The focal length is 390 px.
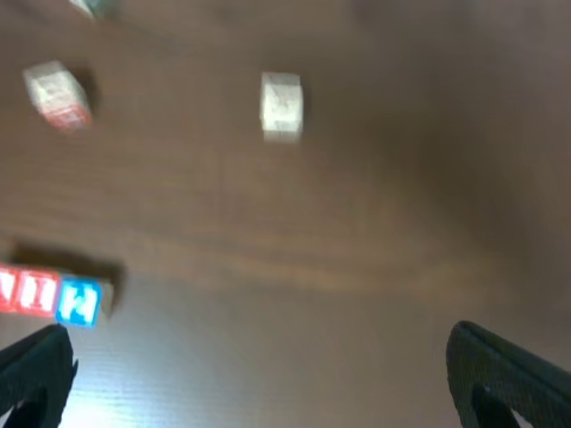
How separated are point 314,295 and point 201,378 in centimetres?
11.3

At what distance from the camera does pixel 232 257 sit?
1.048 ft

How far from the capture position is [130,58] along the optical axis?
13.11 inches

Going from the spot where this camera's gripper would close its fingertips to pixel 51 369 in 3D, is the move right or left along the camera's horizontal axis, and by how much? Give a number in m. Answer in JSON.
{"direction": "left", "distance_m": 0.045}

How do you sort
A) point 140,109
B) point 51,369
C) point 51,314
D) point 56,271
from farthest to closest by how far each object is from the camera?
1. point 140,109
2. point 56,271
3. point 51,314
4. point 51,369

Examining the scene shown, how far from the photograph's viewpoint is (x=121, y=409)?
291mm

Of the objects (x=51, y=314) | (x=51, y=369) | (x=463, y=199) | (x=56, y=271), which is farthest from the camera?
(x=463, y=199)

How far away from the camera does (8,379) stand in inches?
2.69

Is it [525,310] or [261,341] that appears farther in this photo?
[525,310]

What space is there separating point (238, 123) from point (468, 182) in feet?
0.691

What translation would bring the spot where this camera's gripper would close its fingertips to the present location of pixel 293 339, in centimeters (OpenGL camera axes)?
(1.4, -6.8, -22.2)

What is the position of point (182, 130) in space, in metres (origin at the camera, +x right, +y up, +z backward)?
(-0.090, 0.073, -0.330)

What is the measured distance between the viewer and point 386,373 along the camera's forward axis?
0.322 meters

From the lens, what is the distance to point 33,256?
298 mm

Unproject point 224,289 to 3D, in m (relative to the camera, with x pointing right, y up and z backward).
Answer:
(-0.051, -0.062, -0.315)

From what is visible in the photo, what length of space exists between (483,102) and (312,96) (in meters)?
0.160

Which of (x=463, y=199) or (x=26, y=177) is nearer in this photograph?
(x=26, y=177)

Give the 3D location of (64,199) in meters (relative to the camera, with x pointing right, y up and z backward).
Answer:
(-0.185, 0.013, -0.308)

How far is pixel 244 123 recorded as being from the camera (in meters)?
0.338

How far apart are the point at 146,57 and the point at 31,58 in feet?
0.333

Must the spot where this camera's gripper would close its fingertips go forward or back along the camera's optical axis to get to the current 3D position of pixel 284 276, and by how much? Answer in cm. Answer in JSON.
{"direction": "forward", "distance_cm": 22.8}

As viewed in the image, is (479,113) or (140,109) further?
(479,113)

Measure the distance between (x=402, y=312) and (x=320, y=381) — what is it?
89mm

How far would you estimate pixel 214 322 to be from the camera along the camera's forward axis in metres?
0.310

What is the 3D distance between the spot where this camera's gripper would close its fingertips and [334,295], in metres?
0.239

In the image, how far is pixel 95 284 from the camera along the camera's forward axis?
0.903 ft

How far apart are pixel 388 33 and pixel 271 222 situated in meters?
0.212
